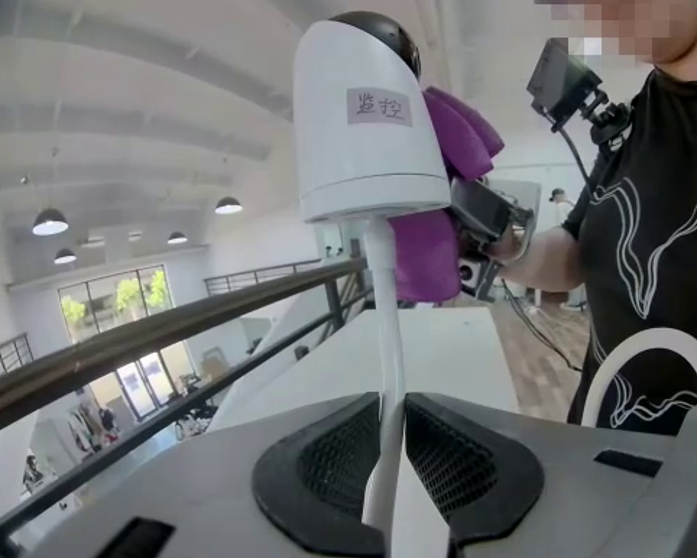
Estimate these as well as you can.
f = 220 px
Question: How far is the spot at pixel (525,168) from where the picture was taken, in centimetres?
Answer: 270.4

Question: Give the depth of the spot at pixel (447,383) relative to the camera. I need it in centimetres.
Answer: 44.7

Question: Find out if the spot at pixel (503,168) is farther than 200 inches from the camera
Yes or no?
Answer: No.

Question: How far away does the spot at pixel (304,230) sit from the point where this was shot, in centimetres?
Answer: 530.8

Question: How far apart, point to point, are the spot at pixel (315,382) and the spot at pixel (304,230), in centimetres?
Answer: 503.0

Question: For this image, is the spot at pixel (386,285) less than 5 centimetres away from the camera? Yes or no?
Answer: No.

